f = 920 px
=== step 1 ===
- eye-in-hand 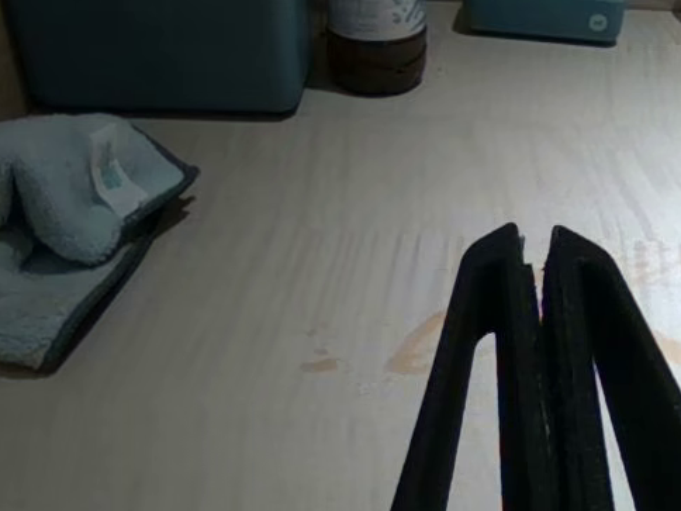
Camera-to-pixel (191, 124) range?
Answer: 55.9 cm
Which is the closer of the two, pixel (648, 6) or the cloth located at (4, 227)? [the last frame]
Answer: the cloth located at (4, 227)
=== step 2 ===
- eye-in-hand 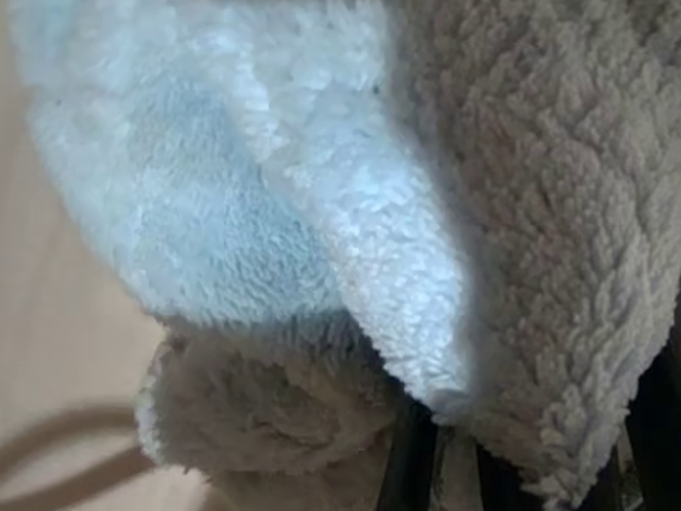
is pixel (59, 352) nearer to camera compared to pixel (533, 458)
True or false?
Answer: false
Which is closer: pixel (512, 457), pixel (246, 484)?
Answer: pixel (512, 457)
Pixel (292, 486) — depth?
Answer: 12.8 cm
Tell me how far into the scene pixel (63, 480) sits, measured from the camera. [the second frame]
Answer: 19.1 cm
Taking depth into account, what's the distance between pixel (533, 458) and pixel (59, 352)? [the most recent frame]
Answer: 11.6 cm
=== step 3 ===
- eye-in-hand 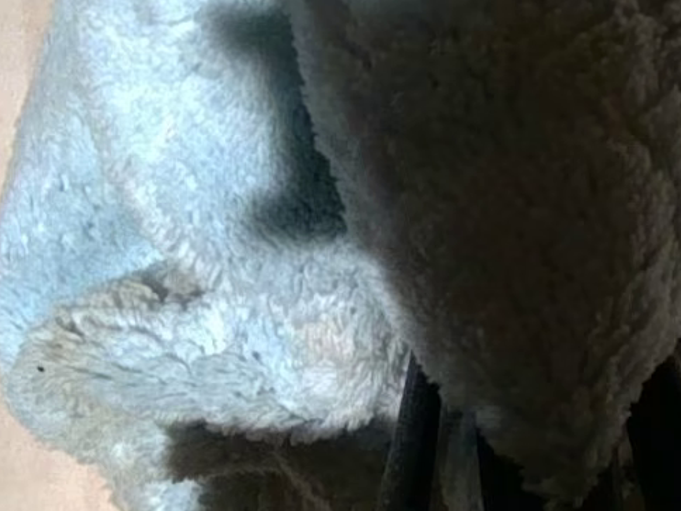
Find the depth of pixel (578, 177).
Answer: 9.0 cm
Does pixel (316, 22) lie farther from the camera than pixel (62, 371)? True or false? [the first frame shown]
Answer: true
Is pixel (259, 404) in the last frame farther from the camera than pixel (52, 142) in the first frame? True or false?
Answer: false
